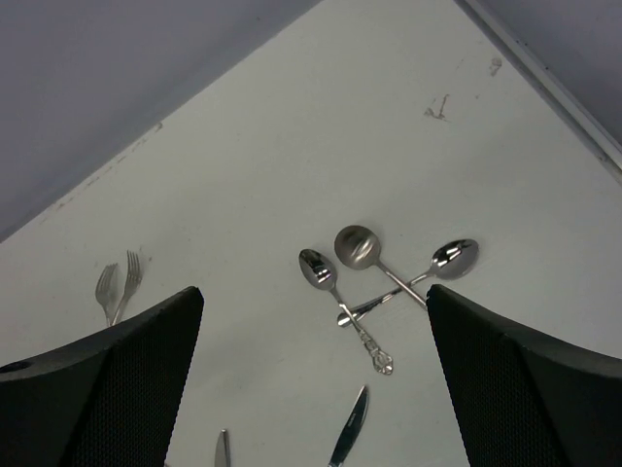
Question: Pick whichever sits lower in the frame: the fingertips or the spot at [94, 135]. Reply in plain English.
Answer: The fingertips are lower in the frame.

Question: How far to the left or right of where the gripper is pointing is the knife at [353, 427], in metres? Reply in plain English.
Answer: Lining my fingers up with the knife at [353, 427] takes a sideways move of 0.038m to the right.

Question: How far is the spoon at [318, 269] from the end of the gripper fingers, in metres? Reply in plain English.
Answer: Straight-line range from the fingertips to the spoon at [318, 269]: 0.281m.

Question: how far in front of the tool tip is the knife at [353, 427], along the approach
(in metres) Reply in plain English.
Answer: The approach depth from the fingertips to the knife at [353, 427] is about 0.022m.

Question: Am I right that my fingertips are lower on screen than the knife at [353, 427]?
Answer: No.

